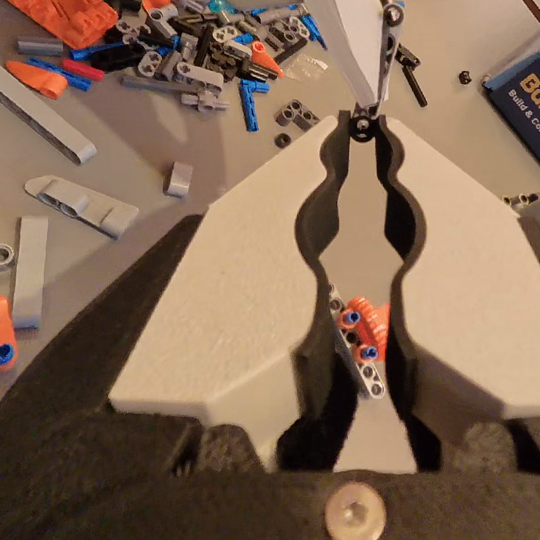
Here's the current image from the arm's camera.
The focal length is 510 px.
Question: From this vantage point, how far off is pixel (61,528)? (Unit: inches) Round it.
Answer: 2 inches or so.

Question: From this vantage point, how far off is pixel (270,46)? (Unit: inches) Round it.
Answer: 11 inches or so.

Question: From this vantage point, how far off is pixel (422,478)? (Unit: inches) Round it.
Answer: 2 inches or so.

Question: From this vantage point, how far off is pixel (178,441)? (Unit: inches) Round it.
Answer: 3 inches or so.

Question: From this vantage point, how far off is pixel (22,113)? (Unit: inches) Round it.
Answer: 8 inches or so.

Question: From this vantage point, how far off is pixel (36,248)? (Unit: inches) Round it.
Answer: 8 inches or so.

